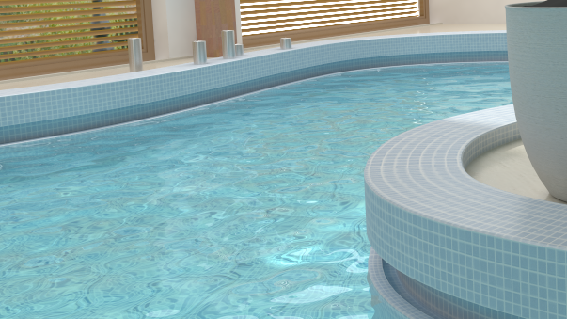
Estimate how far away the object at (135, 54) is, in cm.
726.7
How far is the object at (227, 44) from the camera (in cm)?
756.2
